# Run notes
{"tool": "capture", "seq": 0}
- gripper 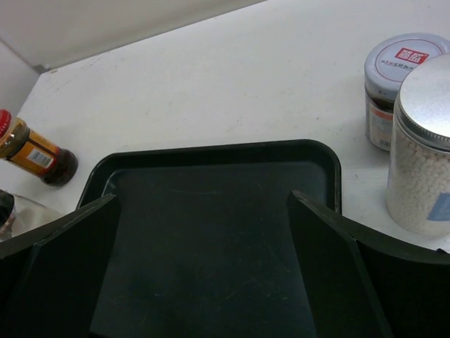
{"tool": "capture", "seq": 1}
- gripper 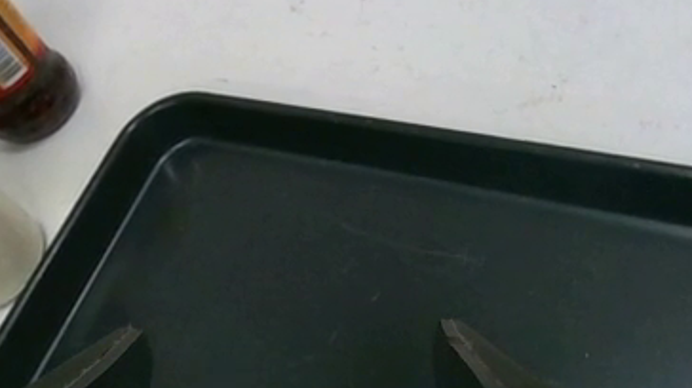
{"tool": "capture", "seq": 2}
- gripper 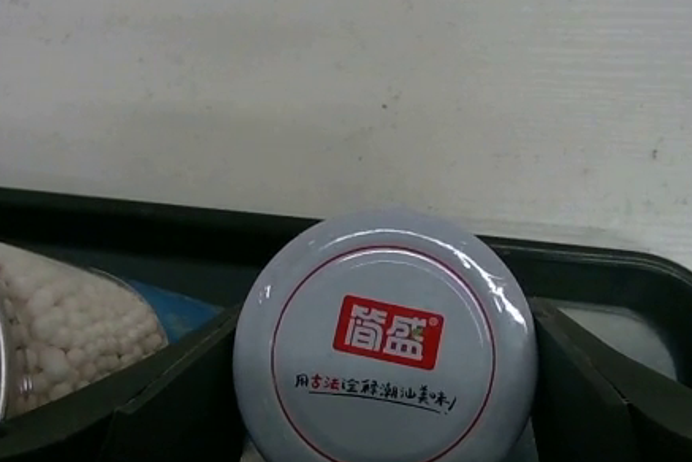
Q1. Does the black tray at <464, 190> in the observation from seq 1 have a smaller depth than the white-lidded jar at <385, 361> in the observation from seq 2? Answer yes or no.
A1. No

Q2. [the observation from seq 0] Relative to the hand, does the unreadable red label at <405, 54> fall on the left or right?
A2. right

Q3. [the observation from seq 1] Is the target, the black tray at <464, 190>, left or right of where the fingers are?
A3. right

